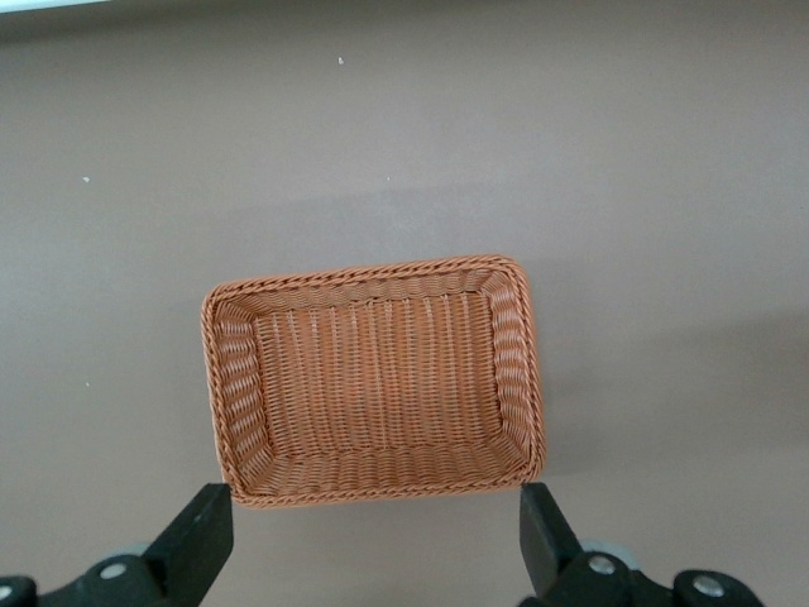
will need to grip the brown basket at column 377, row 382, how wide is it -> 9.1 inches.
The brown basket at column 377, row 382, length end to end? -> 13.0 inches.
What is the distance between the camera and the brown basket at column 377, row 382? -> 21.7 inches.
